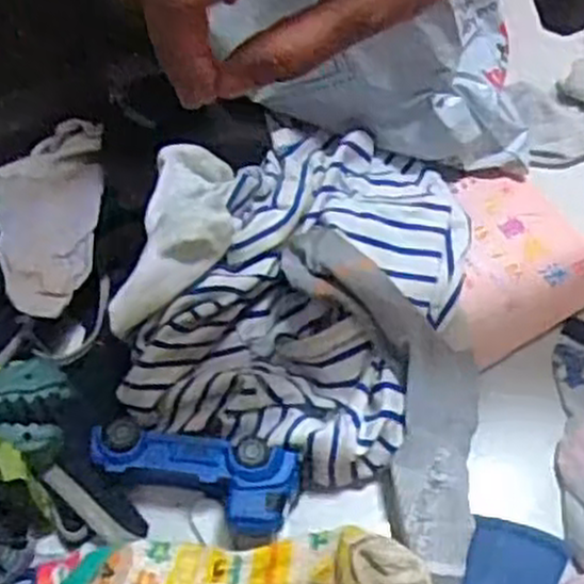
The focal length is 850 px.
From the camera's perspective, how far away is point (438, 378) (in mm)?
551

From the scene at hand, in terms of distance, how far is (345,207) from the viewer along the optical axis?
0.602m

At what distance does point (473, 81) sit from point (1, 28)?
32.7cm

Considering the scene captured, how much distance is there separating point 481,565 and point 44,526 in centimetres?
26.4

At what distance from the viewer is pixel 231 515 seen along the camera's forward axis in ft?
1.608

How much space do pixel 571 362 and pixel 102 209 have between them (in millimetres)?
335

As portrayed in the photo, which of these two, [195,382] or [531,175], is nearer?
[195,382]

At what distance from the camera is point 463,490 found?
1.702ft

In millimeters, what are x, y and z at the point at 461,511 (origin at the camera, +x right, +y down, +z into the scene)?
(103, 133, 513)

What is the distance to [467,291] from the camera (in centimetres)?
59.3

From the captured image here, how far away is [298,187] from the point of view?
57.2cm

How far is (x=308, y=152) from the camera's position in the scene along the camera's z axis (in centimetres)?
63.8

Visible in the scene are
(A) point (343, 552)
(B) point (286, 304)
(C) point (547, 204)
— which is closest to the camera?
(A) point (343, 552)

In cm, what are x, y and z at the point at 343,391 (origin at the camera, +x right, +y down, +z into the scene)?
(3.3, 6.3, 53.3)

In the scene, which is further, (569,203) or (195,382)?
(569,203)

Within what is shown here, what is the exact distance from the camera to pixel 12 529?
51.7 cm

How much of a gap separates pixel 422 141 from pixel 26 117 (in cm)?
29.4

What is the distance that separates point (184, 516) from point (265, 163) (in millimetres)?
262

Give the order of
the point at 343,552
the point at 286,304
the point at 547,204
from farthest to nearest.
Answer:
the point at 547,204
the point at 286,304
the point at 343,552

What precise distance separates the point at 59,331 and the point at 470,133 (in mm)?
325

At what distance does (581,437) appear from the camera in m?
0.535

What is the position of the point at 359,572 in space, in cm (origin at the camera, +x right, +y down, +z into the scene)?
(3.9, 16.3, 49.3)

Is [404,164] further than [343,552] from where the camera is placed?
Yes
